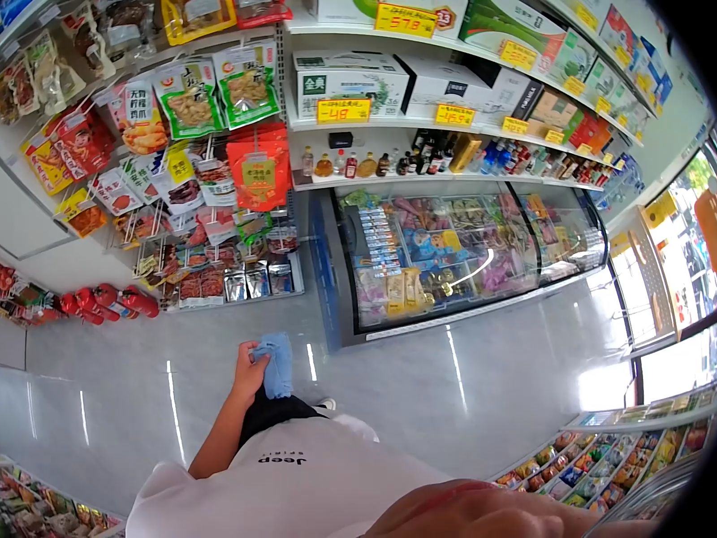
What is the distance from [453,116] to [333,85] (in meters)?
0.37

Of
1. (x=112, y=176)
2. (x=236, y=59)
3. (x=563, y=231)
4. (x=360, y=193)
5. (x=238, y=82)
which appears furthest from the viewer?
(x=563, y=231)

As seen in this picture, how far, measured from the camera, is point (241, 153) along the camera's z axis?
27.75 inches

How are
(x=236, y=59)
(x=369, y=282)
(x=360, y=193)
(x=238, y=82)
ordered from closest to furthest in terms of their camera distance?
(x=236, y=59), (x=238, y=82), (x=369, y=282), (x=360, y=193)

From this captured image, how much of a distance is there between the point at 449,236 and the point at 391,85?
857 millimetres

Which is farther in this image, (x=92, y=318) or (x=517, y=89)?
(x=92, y=318)

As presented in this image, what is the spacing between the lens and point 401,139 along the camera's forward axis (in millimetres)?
997

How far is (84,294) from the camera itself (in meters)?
0.97

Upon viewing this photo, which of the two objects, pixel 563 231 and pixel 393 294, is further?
pixel 563 231

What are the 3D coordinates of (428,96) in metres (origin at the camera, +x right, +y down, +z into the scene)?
(0.210, -0.478, 0.644)

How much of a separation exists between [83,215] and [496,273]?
1831mm

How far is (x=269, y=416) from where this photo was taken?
0.47m

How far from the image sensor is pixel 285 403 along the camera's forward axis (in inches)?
20.33

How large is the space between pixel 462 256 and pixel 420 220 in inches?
10.45

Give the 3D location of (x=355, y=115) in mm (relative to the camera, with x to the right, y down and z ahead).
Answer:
(3, -397, 635)

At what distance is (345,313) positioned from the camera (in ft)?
3.00

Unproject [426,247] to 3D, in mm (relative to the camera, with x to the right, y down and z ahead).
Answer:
(302, -92, 1189)

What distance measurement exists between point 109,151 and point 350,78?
769mm

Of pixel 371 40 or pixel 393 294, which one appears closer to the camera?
pixel 371 40

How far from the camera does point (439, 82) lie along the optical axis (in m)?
0.60

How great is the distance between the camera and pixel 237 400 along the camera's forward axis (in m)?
0.43

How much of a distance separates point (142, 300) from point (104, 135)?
102.5 cm

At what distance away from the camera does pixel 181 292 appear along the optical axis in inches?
53.73
